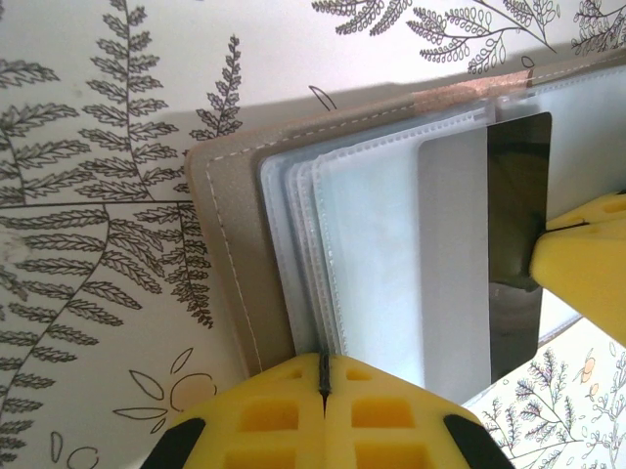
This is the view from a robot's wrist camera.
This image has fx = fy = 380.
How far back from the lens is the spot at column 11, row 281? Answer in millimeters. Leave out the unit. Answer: 67
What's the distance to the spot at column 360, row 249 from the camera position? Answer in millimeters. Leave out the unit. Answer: 87
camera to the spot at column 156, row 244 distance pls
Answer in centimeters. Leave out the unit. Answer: 8
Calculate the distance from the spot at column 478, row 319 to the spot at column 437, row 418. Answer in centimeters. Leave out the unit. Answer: 6
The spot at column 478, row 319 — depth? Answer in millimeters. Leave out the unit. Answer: 116
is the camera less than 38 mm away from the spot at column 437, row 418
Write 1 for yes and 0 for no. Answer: 0
